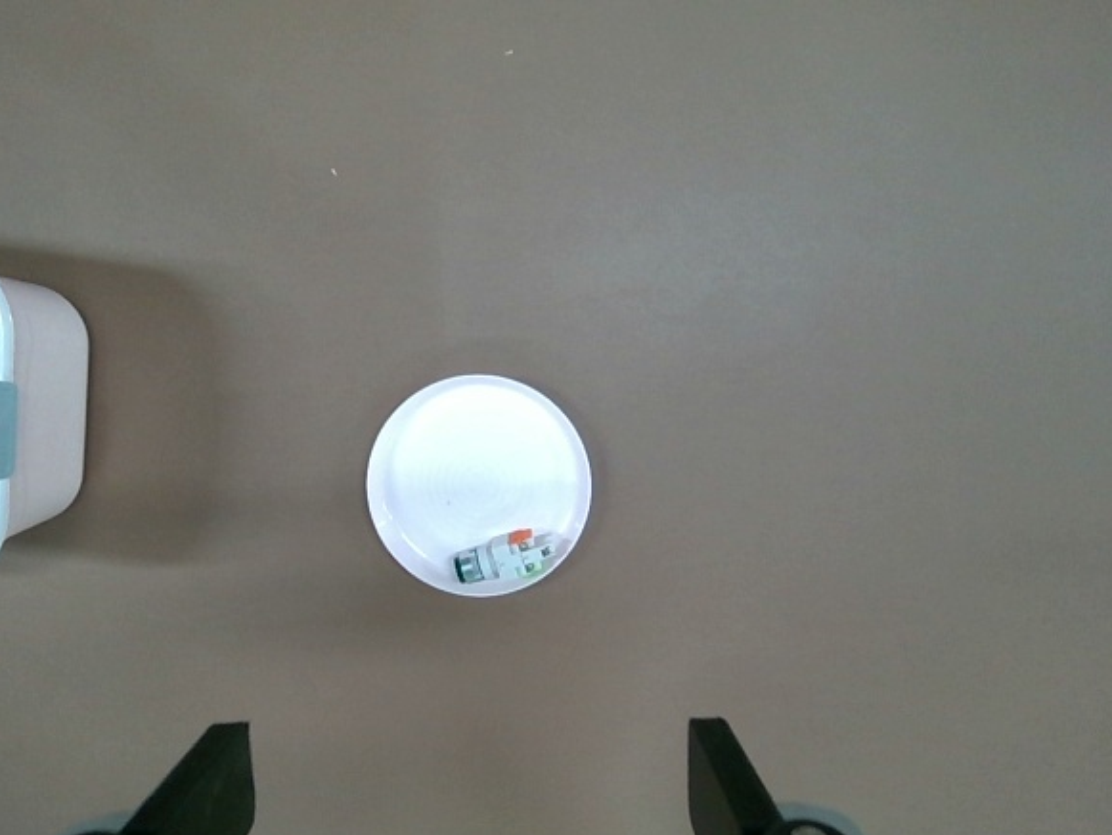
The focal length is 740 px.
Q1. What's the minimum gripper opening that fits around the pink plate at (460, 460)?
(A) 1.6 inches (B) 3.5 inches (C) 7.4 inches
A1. C

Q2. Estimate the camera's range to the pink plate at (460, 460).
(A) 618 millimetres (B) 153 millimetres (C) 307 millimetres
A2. A

